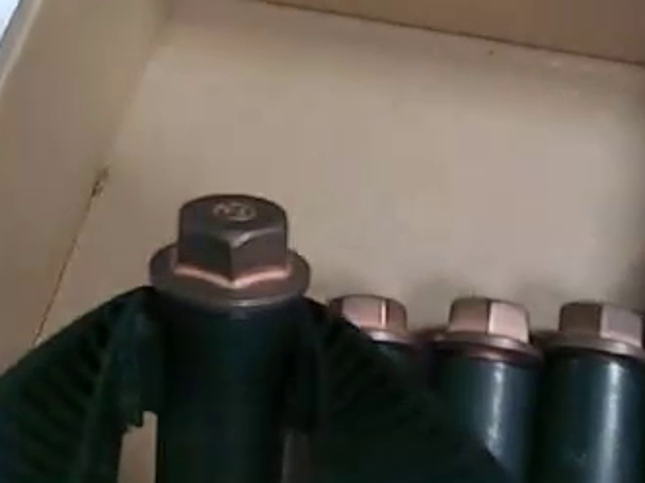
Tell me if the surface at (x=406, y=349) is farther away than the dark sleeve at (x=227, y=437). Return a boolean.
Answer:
True
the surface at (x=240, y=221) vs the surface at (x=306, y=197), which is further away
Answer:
The surface at (x=306, y=197)
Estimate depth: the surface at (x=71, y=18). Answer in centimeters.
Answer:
17.1cm
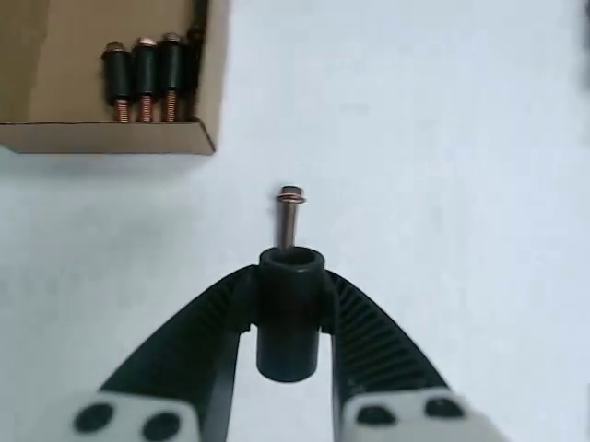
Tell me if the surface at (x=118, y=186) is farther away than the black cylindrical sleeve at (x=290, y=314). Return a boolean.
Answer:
True
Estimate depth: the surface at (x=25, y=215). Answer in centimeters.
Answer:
28.9cm
